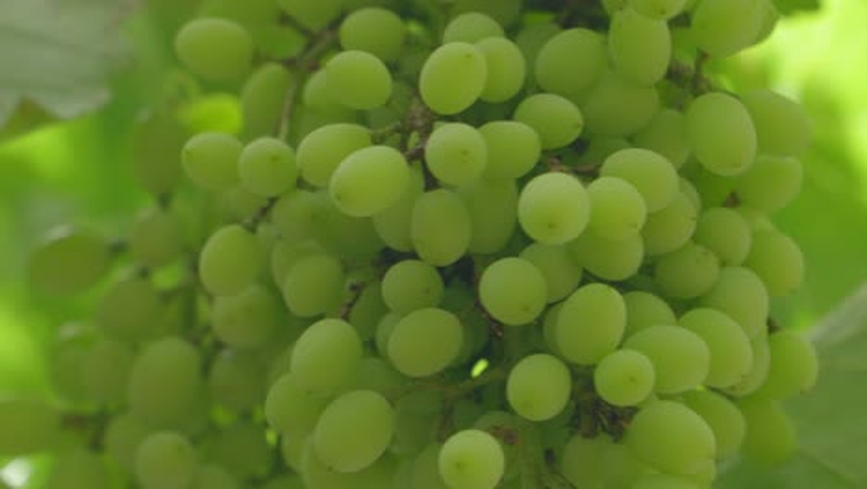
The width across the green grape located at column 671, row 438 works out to 0.7 inches.
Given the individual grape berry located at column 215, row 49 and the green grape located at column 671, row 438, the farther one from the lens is the individual grape berry.
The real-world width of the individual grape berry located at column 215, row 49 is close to 0.6 inches.
